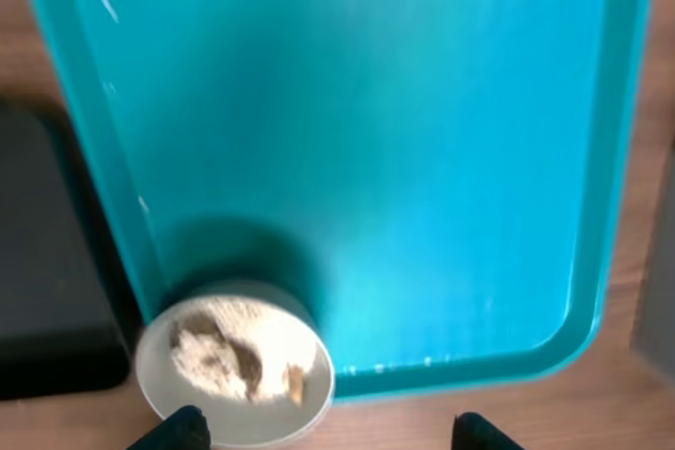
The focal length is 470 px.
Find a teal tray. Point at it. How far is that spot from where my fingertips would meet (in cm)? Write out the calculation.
Where the fingertips would meet: at (326, 430), depth: about 9.5 cm
Teal tray: at (357, 152), depth: about 27.6 cm
Forward = object depth - fingertip depth = 27.6 - 9.5 = 18.1 cm
Right of the fingertips: about 1.6 cm
Down from the fingertips: about -9.8 cm
Distance = sqrt(forward^2 + right^2 + down^2) = sqrt(18.1^2 + 1.6^2 + (-9.8)^2) = 20.6 cm
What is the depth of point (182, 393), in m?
0.320
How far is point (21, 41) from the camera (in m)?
0.247
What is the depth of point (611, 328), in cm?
33.6
